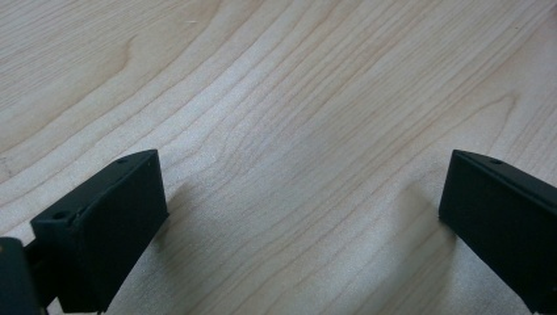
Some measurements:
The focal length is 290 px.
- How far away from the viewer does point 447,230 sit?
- 94 millimeters, roughly.
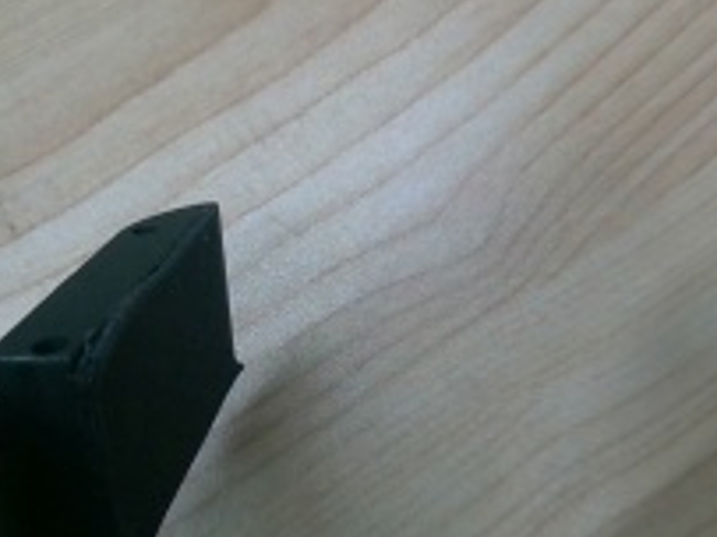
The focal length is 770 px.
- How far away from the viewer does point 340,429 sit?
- 110 millimeters, roughly.
